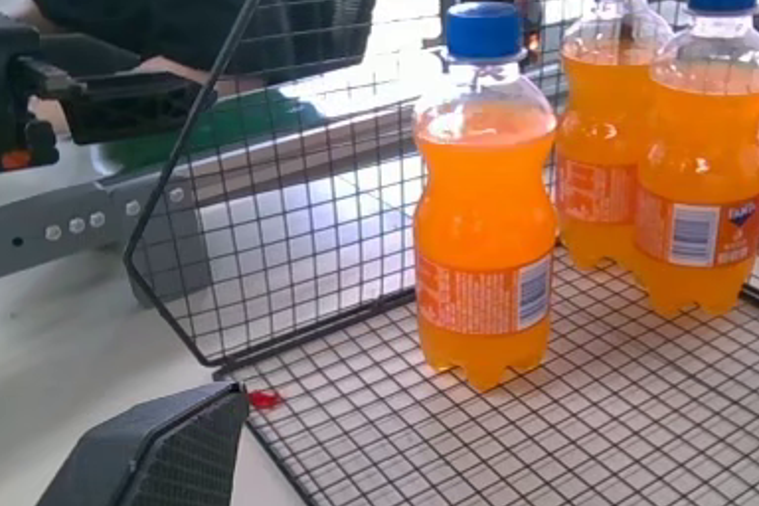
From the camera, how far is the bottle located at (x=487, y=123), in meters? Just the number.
0.301

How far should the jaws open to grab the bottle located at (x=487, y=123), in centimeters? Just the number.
5.2

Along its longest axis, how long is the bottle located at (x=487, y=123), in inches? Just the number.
6.4

